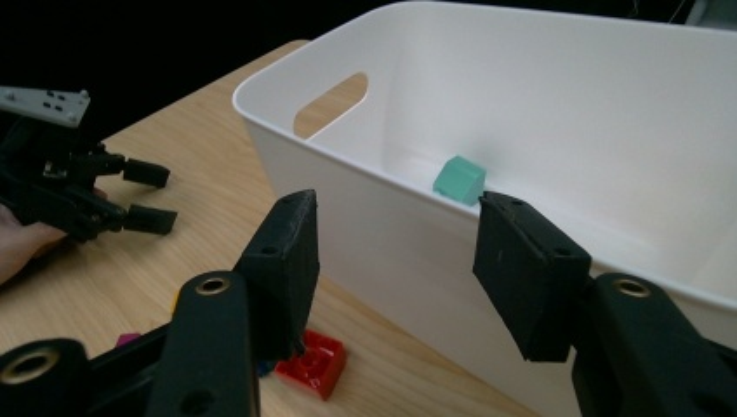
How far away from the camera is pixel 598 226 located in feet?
0.937

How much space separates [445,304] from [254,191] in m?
0.261

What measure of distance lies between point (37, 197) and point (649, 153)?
0.436 m

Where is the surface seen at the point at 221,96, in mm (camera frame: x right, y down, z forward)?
(-214, -163, 550)

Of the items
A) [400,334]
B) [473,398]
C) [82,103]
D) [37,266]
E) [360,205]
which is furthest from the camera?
[37,266]

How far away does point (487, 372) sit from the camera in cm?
20.5

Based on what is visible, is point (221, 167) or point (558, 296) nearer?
point (558, 296)

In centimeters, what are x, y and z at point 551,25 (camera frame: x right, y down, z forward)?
(11.8, -11.7, 24.0)

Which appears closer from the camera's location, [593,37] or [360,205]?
[360,205]

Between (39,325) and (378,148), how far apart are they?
0.313 m

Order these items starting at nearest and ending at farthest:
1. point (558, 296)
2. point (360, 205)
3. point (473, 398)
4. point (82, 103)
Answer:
point (558, 296) → point (360, 205) → point (473, 398) → point (82, 103)

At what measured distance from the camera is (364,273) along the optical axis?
0.735ft

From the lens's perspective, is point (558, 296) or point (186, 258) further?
point (186, 258)

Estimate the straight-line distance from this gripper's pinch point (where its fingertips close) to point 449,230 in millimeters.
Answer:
34

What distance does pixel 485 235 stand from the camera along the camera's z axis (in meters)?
0.099

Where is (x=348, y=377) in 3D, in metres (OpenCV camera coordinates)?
(-0.012, 0.107, 0.238)

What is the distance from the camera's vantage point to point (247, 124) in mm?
196

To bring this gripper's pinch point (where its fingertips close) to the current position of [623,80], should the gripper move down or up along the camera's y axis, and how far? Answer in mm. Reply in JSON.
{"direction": "up", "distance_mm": 85}

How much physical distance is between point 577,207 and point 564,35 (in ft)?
0.425

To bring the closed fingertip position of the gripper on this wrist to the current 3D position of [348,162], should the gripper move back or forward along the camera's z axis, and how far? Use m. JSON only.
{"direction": "forward", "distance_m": 0.040}

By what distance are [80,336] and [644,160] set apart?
1.388 ft

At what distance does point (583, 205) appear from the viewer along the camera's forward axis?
0.961ft

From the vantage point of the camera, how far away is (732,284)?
17.3 cm

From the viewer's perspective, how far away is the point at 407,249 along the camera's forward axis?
6.69 inches

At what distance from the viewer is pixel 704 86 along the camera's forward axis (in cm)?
20.7

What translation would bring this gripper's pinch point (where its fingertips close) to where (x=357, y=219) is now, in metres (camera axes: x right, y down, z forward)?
(-0.014, -0.001, 0.070)

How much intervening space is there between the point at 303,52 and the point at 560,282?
22.5 centimetres
